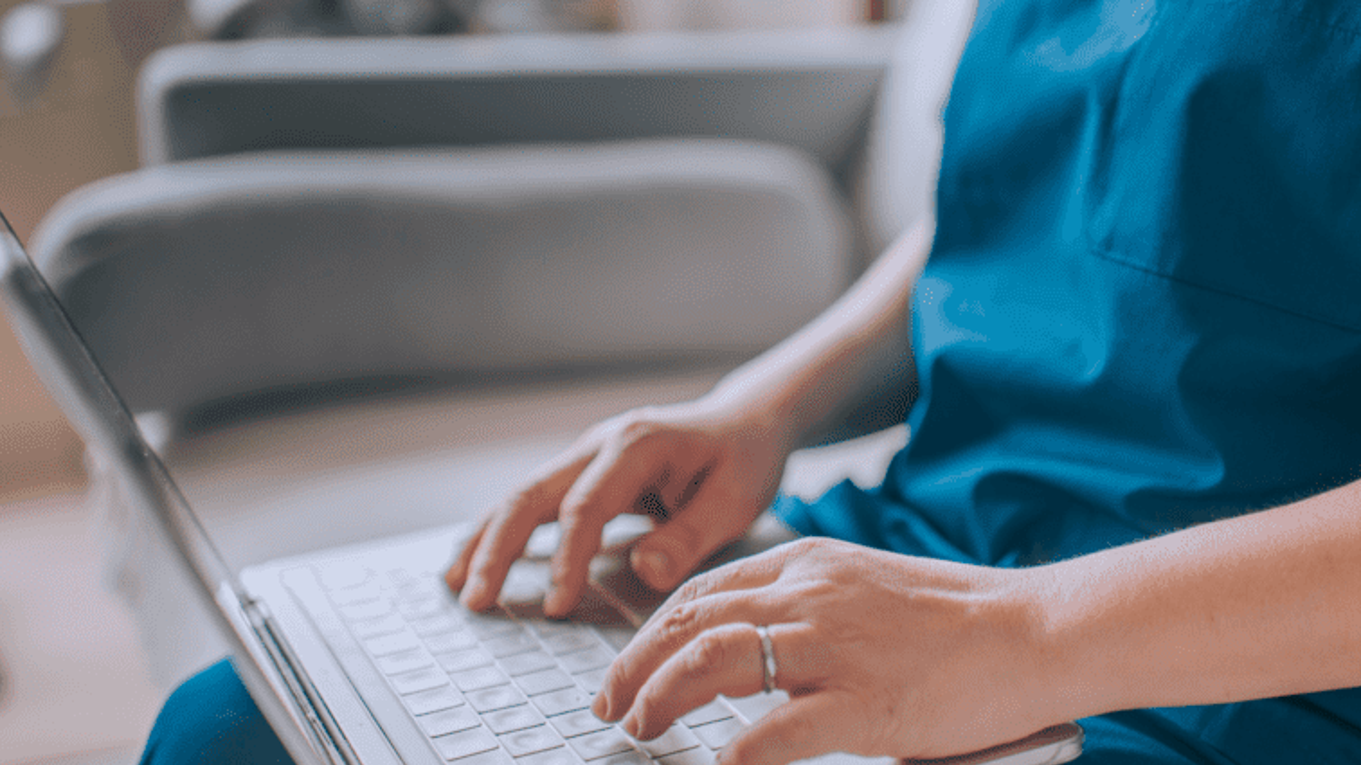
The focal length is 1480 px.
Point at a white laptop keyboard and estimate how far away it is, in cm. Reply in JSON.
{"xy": [540, 719], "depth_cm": 55.0}
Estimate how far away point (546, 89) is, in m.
1.330
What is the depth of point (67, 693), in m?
1.512
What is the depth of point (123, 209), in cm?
104.8
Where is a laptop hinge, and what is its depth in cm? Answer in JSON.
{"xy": [328, 733], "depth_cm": 53.8}
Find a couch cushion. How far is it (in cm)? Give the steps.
Pixel: (440, 263)
Endpoints: (58, 285), (848, 240)
Size in the image = √((848 - 58)² + (285 - 240)²) = 791 px
True size ≈ 62.7 cm
Depth = focal length × true size / size in the image = 1480 × 62.7 / 791 = 117.3 cm
